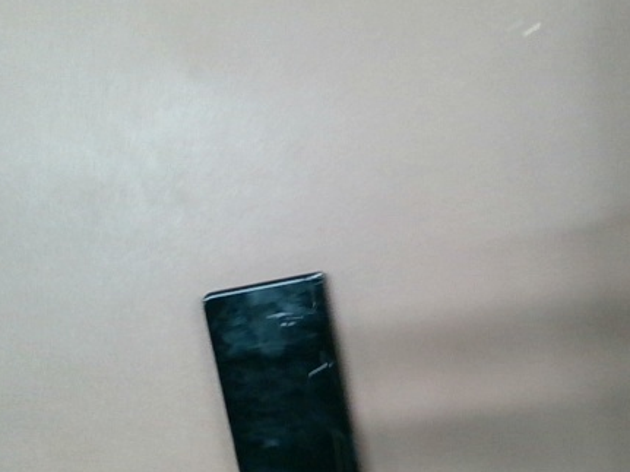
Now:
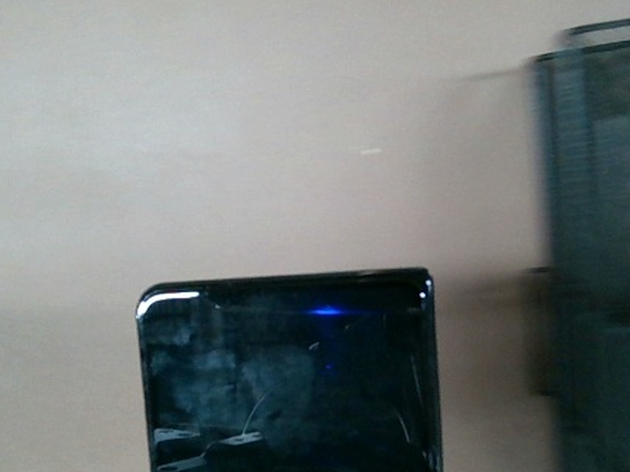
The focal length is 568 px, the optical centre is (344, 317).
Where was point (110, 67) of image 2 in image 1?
out of view
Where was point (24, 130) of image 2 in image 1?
[104, 27]
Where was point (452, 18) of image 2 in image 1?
out of view
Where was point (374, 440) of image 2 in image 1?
moved
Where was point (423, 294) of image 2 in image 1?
moved
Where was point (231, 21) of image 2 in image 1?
out of view
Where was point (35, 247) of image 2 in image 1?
[118, 172]
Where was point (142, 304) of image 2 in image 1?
moved
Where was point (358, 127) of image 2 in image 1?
[512, 2]
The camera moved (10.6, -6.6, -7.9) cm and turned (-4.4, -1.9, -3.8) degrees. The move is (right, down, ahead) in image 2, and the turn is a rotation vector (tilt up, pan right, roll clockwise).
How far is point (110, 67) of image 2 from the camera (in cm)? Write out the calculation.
In image 1: out of view, so can't triangulate
Depth ≈ 37.0 cm
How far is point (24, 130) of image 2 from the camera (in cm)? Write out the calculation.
In image 1: (104, 27)
Lens distortion: small
Corrected for the turn = (104, 27) rotated by (4.4, 1.9, 3.8) degrees = (137, -41)
Shift in y = -41 − 130 = -171 px
Pixels from centre = -41 − 317 = -358 px
Depth = (focal length × move down − pixels from centre × move ahead) / shift = (568 × (-6.6) − (-358) × (-7.9)) / (-171) = (-3748.8 − 2828.2) / (-171) = -6577 / (-171) = 38.5 cm
